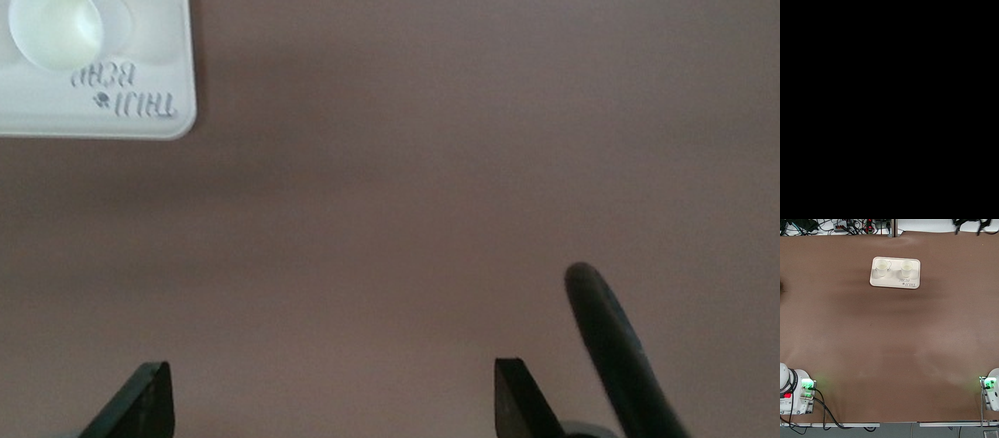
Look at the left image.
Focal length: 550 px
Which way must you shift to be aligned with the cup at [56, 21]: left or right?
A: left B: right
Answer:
A
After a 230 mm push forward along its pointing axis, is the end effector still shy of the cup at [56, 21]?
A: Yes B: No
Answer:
A
